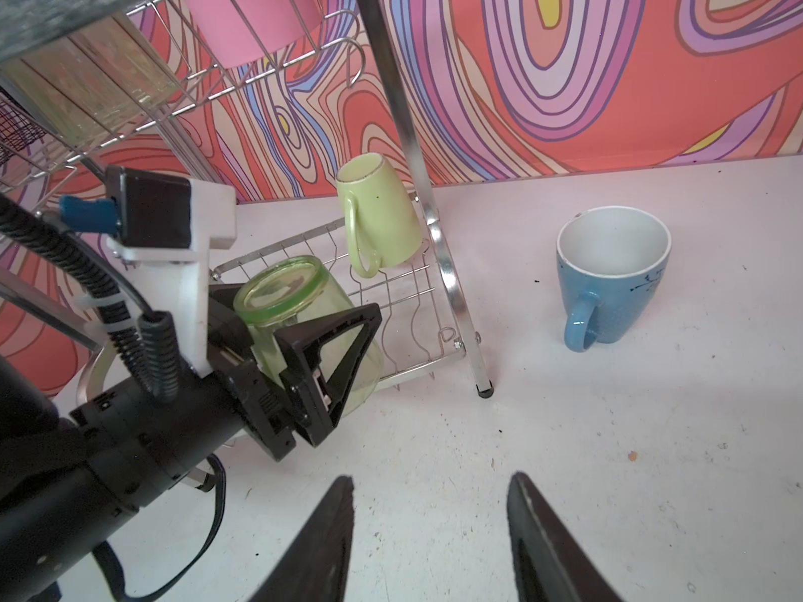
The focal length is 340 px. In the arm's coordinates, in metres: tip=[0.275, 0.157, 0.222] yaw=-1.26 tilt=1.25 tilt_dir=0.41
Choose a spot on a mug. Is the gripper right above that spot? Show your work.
Mug: at (384, 218)
Spot straight below the gripper: (502, 583)
Error right in the picture ≈ -0.068 m
Error up in the picture ≈ 0.285 m
Picture right, in the arm's axes = (cos(yaw), sin(yaw)) = (cos(-1.26), sin(-1.26)) = (0.306, -0.952)
Picture up, in the arm's axes = (-sin(yaw), cos(yaw)) = (0.952, 0.306)
Move = error right * picture right + error up * picture up = -0.068 * (0.306, -0.952) + 0.285 * (0.952, 0.306) = (0.251, 0.152) m
New position = tip + move = (0.275, 0.157) + (0.251, 0.152) = (0.526, 0.309) m
Length of the move = sqrt(0.251^2 + 0.152^2) = 0.293 m
Lined up (within 0.02 m)? 0.293 >= 0.02, so no
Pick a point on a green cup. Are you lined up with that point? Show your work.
Green cup: at (275, 291)
Spot straight below the gripper: (502, 583)
Error right in the picture ≈ -0.101 m
Error up in the picture ≈ 0.122 m
Picture right, in the arm's axes = (cos(yaw), sin(yaw)) = (cos(-1.26), sin(-1.26)) = (0.306, -0.952)
Picture up, in the arm's axes = (-sin(yaw), cos(yaw)) = (0.952, 0.306)
Move = error right * picture right + error up * picture up = -0.101 * (0.306, -0.952) + 0.122 * (0.952, 0.306) = (0.085, 0.133) m
New position = tip + move = (0.275, 0.157) + (0.085, 0.133) = (0.360, 0.290) m
Length of the move = sqrt(0.085^2 + 0.133^2) = 0.158 m
Lined up (within 0.02 m)? 0.158 >= 0.02, so no
